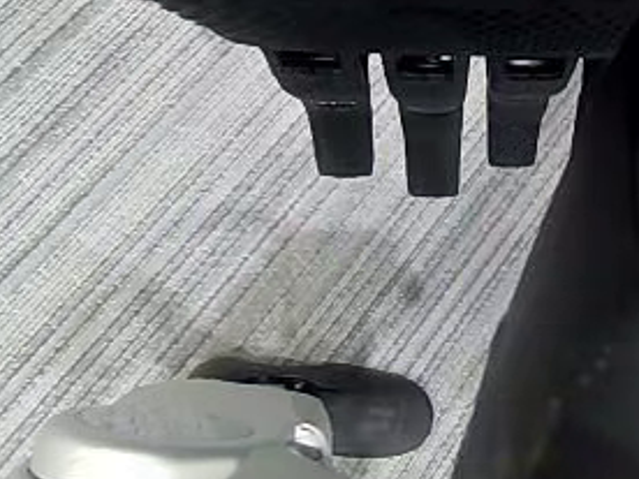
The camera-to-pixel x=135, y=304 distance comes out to 24 inches.
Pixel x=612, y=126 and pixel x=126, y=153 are 22 inches apart.
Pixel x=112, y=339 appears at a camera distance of 24 inches.
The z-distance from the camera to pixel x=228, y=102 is 24 inches.
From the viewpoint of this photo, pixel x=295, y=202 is 24 inches away.
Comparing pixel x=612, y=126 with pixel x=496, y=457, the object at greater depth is pixel x=496, y=457.
